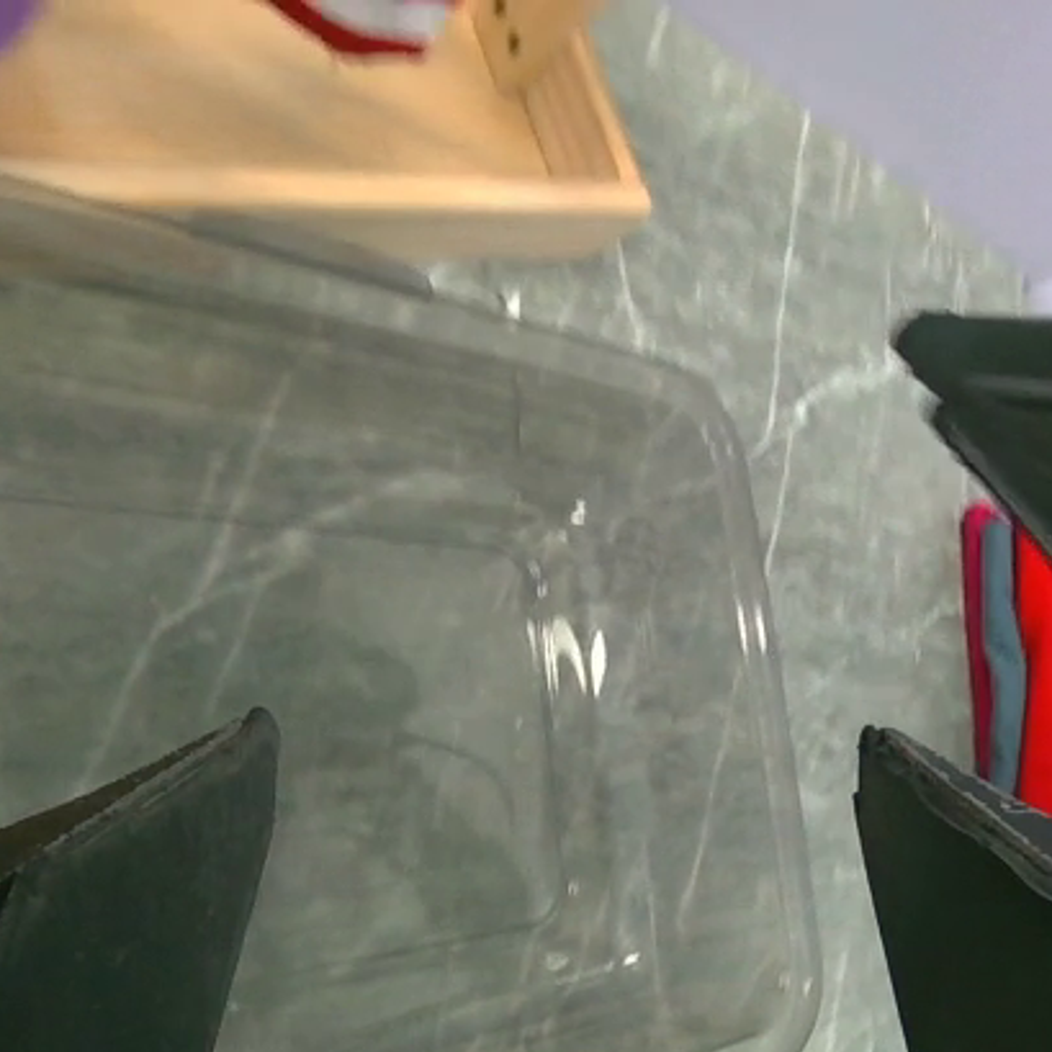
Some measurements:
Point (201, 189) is 6 cm above the tabletop.
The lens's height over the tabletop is 38 cm.
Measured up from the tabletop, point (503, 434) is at 0 cm.
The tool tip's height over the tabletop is 27 cm.
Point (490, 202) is 5 cm above the tabletop.
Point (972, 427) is 27 cm above the tabletop.
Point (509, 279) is 0 cm above the tabletop.
